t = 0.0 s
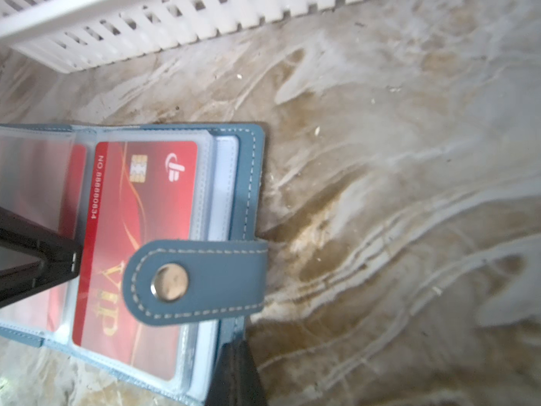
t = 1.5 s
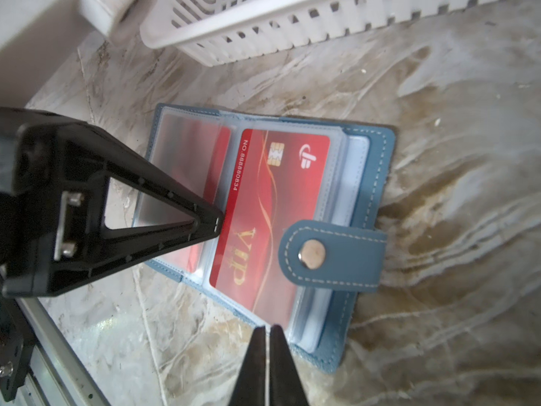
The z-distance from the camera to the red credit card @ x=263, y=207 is 12.9 centimetres.
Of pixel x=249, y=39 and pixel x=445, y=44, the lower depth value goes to pixel x=445, y=44.
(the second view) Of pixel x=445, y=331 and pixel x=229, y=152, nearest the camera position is pixel x=445, y=331.
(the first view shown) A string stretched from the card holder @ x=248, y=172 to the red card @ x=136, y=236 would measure 5.3 centimetres.
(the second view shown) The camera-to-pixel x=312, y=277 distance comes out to 8.6 centimetres.
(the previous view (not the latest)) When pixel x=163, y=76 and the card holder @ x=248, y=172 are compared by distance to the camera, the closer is the card holder @ x=248, y=172.
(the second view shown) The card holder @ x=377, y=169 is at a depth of 10.9 centimetres.
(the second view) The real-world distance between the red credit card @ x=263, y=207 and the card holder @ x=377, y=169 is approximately 5.6 centimetres.
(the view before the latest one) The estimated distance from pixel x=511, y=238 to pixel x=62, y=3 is 15.6 centimetres.
